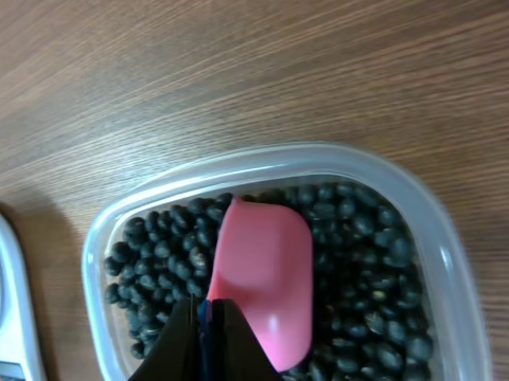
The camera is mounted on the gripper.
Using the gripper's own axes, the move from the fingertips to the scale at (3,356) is twenty centimetres left, twenty-one centimetres down and sixteen centimetres forward.
